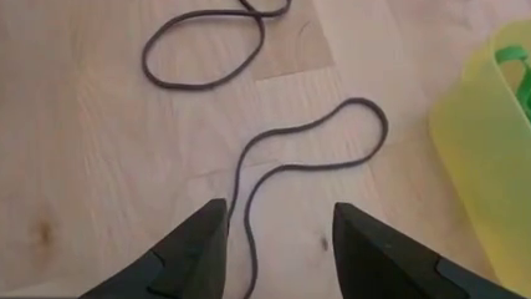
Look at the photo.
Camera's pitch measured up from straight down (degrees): 21
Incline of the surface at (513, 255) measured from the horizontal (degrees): 84
